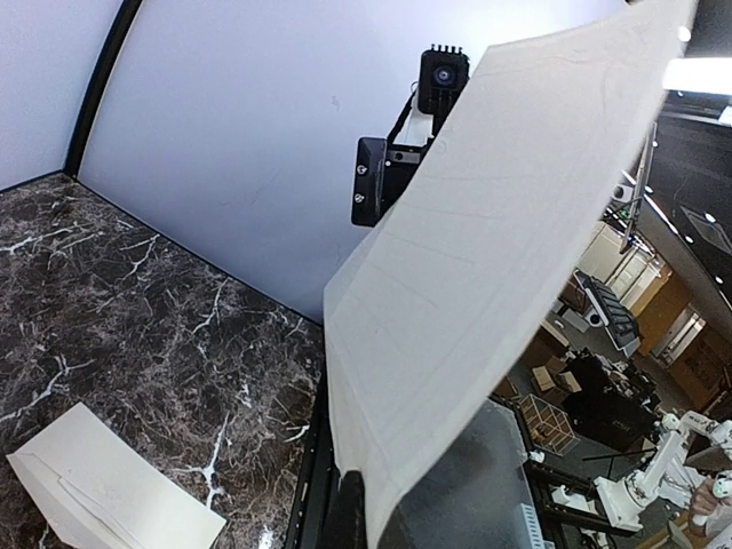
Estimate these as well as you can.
[request] Are the camera and pixel (105, 528) separated by more than 50 centimetres? (yes/no)
[reply] No
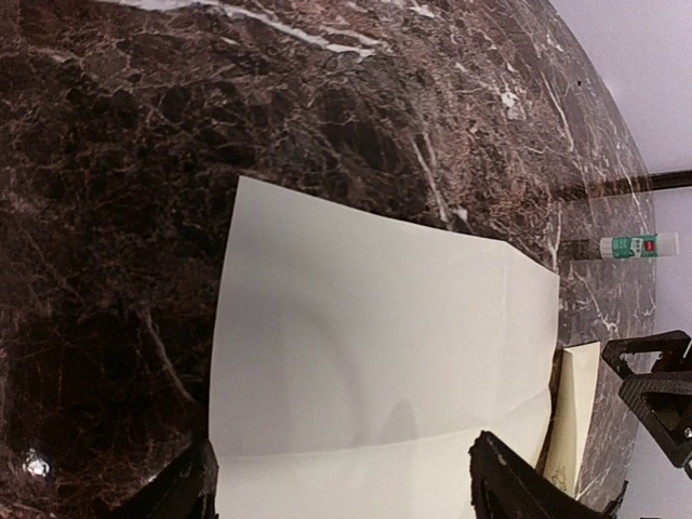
[request] Are the camera and pixel (430, 144) separated by more than 26 centimetres? (yes/no)
[reply] No
